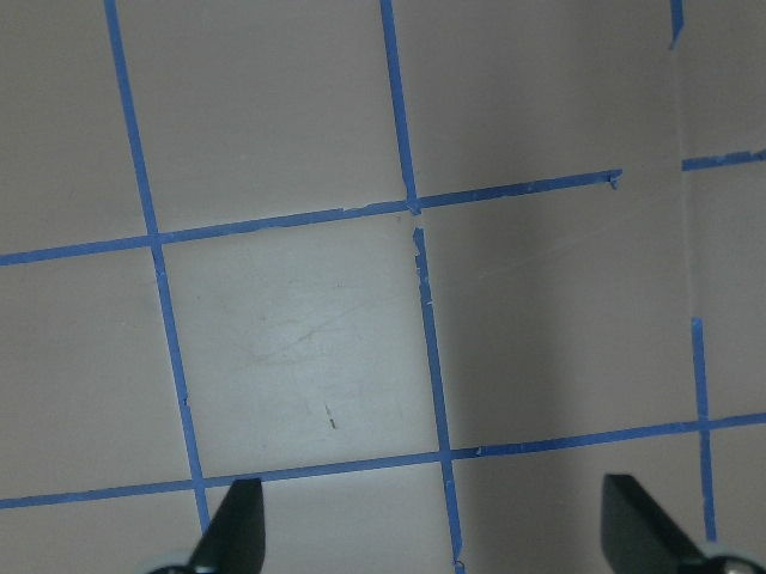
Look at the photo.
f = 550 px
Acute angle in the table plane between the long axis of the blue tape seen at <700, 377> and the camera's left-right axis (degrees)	82
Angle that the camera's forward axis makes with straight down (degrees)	8
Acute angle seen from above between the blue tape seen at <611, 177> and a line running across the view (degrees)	6
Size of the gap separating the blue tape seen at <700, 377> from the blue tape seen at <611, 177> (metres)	0.139
